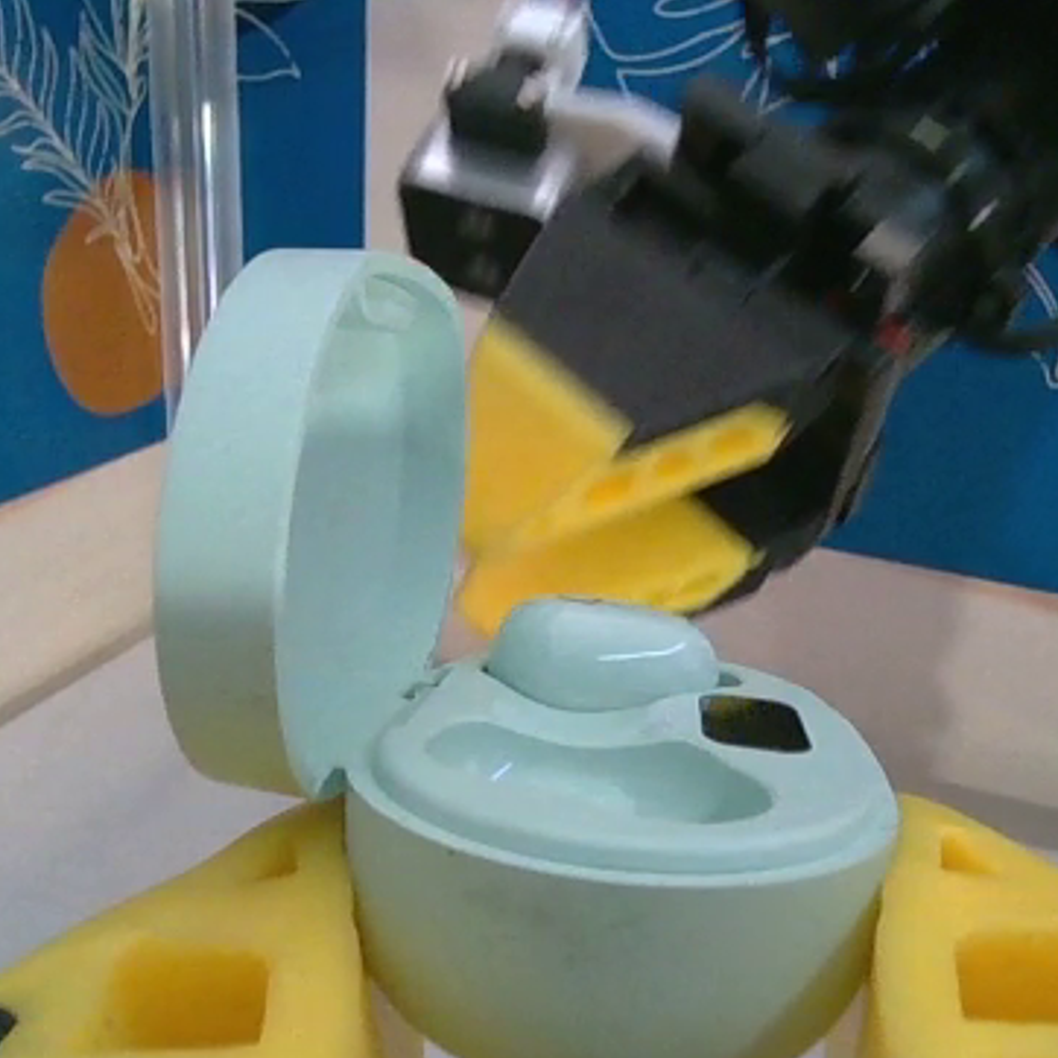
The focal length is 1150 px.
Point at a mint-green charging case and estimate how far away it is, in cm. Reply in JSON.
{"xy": [635, 907], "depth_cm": 6.5}
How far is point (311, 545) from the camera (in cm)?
9.2
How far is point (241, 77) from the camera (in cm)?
77.3
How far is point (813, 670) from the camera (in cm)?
74.1
